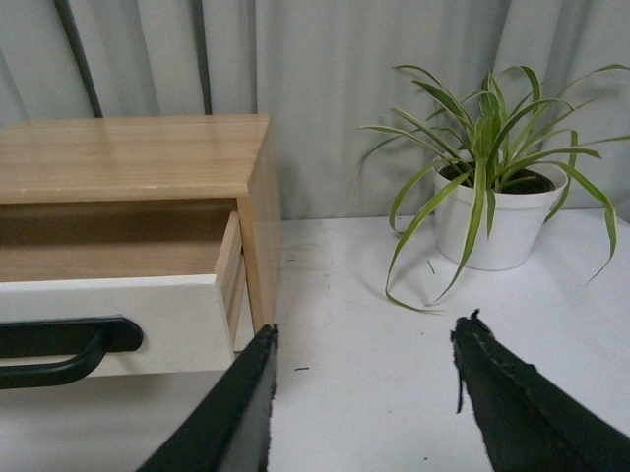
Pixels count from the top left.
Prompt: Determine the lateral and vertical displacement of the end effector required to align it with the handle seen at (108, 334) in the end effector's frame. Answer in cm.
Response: left: 13.7, down: 10.3

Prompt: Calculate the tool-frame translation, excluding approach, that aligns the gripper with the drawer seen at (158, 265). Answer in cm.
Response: left: 15.6, down: 13.5

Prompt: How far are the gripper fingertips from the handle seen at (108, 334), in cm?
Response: 20.1

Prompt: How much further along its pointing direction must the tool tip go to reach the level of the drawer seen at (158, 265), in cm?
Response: 23.1

